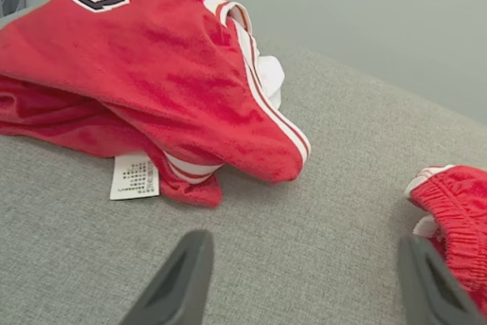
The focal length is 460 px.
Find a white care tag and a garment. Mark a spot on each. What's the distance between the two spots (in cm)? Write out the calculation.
White care tag: at (136, 174), depth: about 25.2 cm
Garment: at (124, 72), depth: about 23.0 cm
Offset across the image: about 4.9 cm
Depth offset = 25.2 - 23.0 = 2.2 cm
Distance = sqrt(offset across the image^2 + depth offset^2) = sqrt(4.9^2 + 2.2^2) = 5.4 cm
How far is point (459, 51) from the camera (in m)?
0.789
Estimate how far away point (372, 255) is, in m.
0.274
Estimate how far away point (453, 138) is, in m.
0.418
